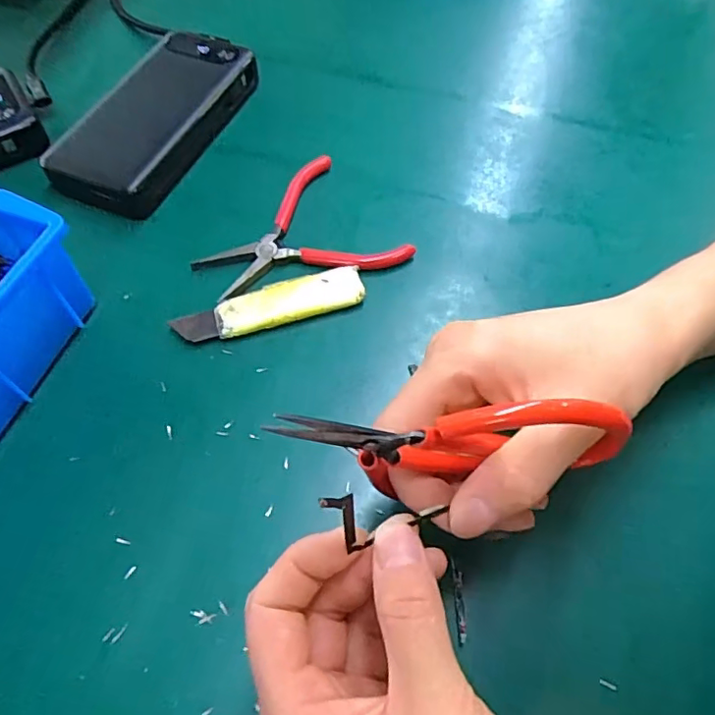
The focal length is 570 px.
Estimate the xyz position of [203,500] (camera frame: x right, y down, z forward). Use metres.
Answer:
(-0.072, 0.067, 0.266)

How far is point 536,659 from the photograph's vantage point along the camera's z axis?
232 millimetres

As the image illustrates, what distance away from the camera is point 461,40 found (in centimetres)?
44.3

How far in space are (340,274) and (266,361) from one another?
66 mm

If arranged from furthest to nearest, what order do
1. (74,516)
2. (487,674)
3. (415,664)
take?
1. (74,516)
2. (487,674)
3. (415,664)

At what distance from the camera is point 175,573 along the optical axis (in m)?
0.25

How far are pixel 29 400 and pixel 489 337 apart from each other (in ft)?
0.76

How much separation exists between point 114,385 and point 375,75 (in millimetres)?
302

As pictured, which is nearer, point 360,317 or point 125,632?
point 125,632

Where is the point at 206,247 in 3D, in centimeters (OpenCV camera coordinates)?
(-9.1, -6.6, 34.2)

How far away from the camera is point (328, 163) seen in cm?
37.3

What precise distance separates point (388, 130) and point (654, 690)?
351mm

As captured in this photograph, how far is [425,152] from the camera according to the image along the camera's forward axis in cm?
38.4

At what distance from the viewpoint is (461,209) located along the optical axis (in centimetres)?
35.7

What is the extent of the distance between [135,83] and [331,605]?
0.36 m

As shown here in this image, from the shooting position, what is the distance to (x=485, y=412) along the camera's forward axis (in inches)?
6.73

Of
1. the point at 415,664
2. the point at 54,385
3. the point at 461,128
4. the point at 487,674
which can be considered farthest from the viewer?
the point at 461,128

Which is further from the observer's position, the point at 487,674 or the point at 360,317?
the point at 360,317

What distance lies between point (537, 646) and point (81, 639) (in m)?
0.19

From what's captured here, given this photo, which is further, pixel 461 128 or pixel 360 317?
pixel 461 128

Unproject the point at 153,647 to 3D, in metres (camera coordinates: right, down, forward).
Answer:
(-0.084, 0.120, 0.235)

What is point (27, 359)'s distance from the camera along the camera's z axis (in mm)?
288

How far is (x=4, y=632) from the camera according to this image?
239 mm
